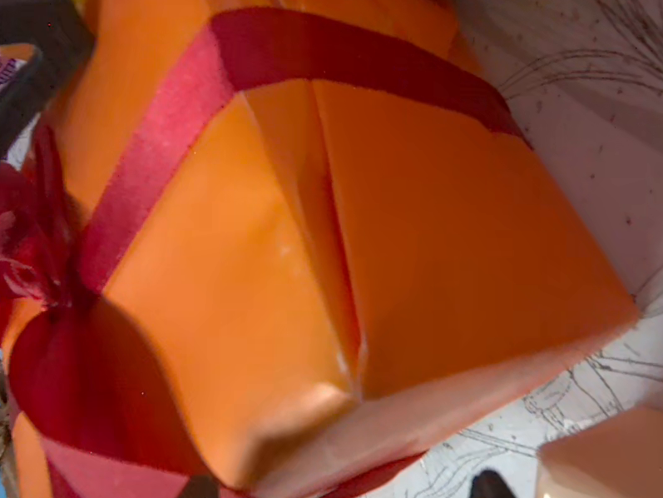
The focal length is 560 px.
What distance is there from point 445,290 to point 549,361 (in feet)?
0.141

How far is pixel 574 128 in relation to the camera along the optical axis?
0.167 m

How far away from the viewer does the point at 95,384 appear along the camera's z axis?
5.41 inches

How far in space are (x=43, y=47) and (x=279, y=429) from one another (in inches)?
4.56

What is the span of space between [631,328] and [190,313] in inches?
4.66

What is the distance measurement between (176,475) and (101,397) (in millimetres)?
32

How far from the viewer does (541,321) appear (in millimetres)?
121

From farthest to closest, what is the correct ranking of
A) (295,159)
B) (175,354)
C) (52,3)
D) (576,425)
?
(576,425) → (52,3) → (175,354) → (295,159)

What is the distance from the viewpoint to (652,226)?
0.502 feet

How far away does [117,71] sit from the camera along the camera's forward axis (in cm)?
14.1

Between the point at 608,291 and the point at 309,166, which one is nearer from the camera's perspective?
the point at 309,166

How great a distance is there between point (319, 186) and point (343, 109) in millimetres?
19

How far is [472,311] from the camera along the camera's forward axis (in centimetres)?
10.6

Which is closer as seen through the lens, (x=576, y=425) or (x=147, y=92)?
(x=147, y=92)

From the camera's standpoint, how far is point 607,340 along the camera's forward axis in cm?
14.6

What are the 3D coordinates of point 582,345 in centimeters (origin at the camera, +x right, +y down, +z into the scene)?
(5.9, 2.0, 13.4)

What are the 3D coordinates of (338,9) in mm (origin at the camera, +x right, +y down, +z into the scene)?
(2, -51, 123)

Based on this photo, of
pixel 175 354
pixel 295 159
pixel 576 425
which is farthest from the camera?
pixel 576 425

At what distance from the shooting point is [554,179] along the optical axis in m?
0.172

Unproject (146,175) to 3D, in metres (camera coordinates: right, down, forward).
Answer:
(-0.042, -0.016, 0.128)

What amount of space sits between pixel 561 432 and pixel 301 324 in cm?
12.0

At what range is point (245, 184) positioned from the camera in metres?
0.101

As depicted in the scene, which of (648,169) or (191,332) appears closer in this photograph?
(191,332)
